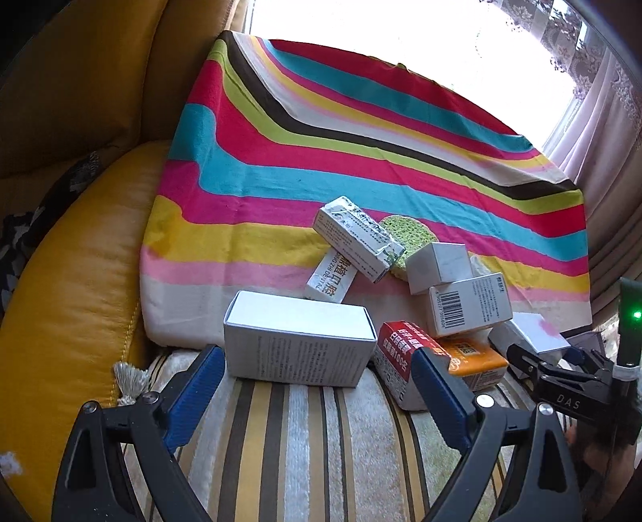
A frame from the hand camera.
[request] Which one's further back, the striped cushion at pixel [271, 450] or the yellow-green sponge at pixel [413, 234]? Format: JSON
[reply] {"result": "yellow-green sponge"}
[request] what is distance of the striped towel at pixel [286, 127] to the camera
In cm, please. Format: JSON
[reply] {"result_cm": 34.0}
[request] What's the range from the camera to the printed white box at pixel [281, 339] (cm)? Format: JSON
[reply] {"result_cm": 12.6}
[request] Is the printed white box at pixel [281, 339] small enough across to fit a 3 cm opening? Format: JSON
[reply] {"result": false}
